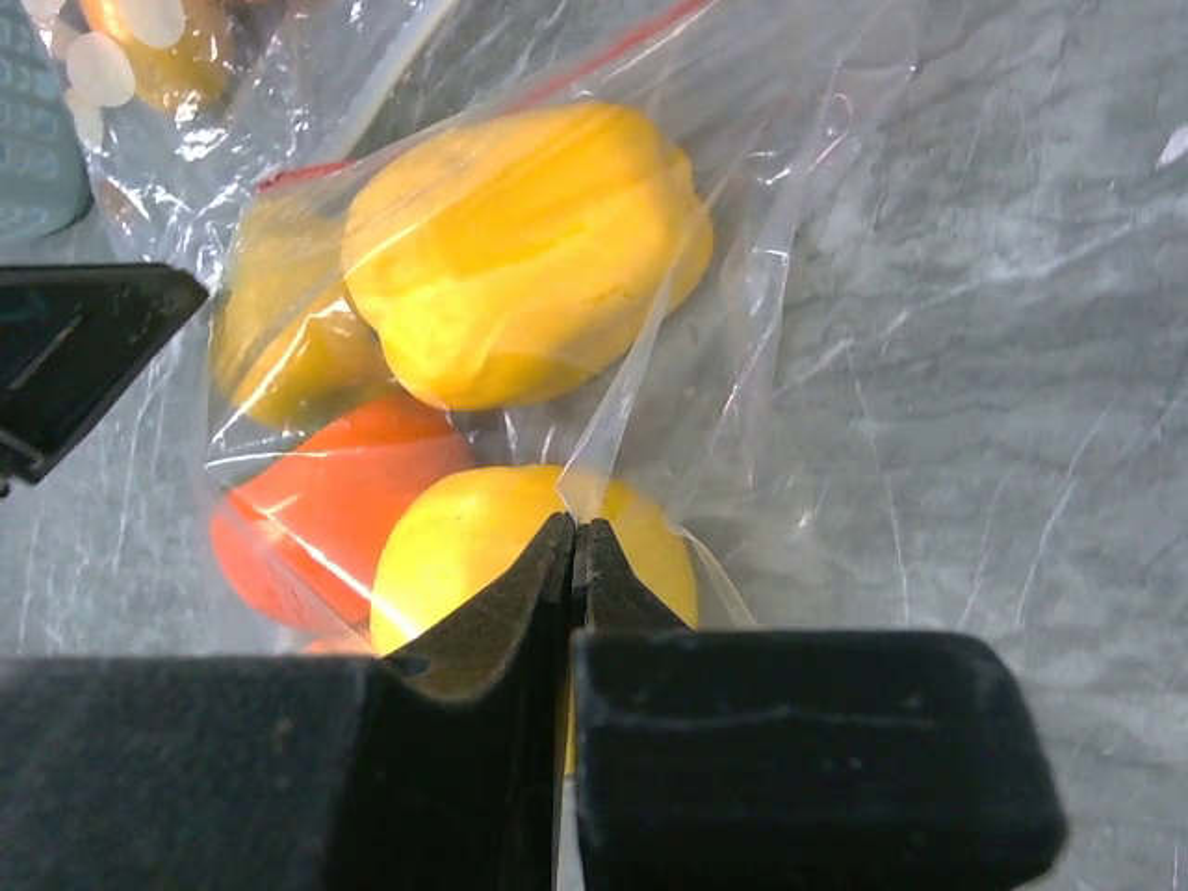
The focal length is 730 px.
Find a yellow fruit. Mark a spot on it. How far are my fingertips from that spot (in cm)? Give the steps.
Where the fingertips would meet: pixel (592, 522), depth ≈ 14.9 cm
Yellow fruit: pixel (513, 249), depth ≈ 17.7 cm
Ahead = object depth - fingertip depth = 17.7 - 14.9 = 2.8 cm
Right of the fingertips ≈ -2.0 cm
Down from the fingertips ≈ -6.3 cm
Straight-line distance = √(ahead² + right² + down²) = √(2.8² + (-2.0)² + (-6.3)²) = 7.2 cm
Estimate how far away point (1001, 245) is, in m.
0.160
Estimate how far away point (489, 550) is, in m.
0.175
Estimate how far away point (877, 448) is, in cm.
17.7
